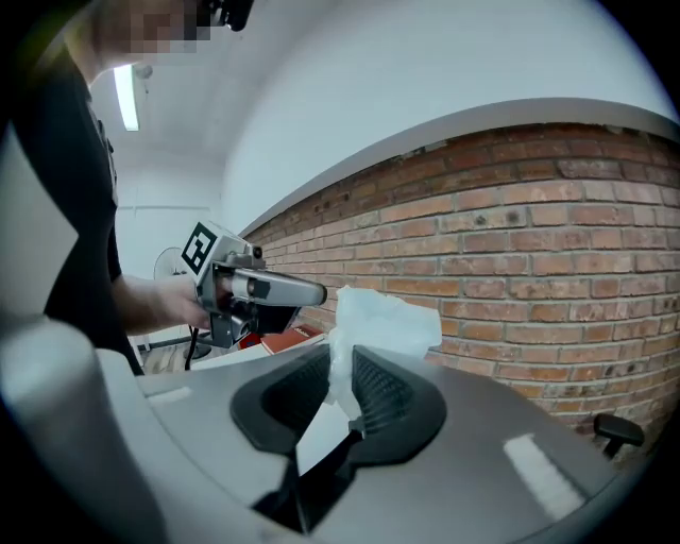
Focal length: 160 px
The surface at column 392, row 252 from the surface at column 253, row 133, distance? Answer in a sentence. Taking depth into account, the surface at column 392, row 252 and the surface at column 253, row 133 are 151.9 cm apart.
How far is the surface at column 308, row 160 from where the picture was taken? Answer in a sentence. The depth of the surface at column 308, row 160 is 55.3 cm.
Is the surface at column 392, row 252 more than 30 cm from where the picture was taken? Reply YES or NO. YES
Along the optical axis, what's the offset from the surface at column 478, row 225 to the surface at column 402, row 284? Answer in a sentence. The extra depth of the surface at column 402, row 284 over the surface at column 478, row 225 is 16.3 cm.
